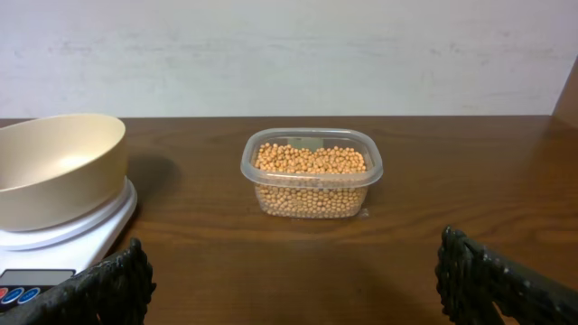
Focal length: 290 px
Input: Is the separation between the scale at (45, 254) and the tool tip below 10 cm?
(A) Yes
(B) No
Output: (B) No
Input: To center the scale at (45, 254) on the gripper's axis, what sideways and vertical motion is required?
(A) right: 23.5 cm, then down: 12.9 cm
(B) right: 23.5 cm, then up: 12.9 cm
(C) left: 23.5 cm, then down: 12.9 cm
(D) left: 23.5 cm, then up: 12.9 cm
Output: (C) left: 23.5 cm, then down: 12.9 cm
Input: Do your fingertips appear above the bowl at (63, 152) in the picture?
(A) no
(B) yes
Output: (A) no
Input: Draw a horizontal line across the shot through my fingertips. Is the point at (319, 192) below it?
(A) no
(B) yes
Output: (A) no
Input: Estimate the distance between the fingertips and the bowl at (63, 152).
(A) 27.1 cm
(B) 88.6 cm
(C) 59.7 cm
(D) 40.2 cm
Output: (D) 40.2 cm
